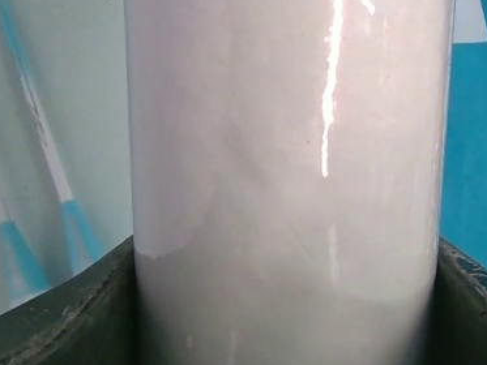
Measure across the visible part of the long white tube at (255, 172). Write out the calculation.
True size ≈ 5.4 cm
Opposite edges: (133, 172), (440, 172)
Size in the image = 440 − 133 = 307 px
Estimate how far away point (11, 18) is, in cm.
35.2
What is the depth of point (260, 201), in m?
0.088
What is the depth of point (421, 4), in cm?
9.0
